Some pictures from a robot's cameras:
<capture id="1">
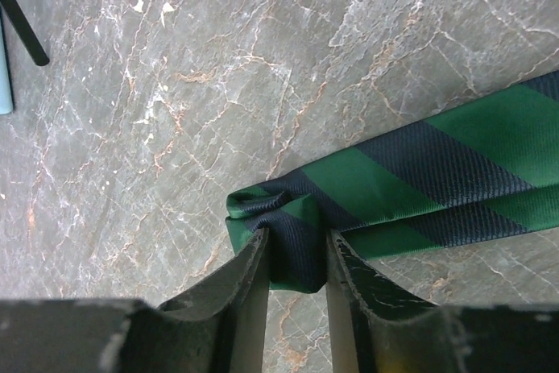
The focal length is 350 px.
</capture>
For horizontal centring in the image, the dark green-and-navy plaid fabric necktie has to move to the left.
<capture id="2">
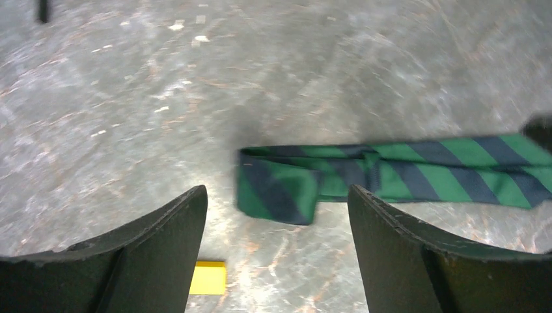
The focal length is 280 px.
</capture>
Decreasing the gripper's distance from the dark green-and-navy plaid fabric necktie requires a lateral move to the right.
